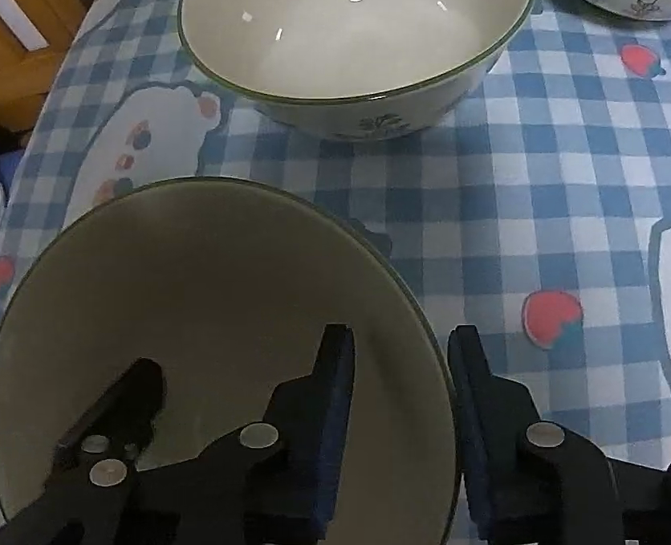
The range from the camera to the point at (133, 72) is 0.239 m.
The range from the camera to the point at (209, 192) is 0.121 m.
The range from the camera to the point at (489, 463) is 0.074 m.
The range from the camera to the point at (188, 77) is 0.230 m.
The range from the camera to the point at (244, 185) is 0.117 m.
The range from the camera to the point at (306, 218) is 0.114 m.
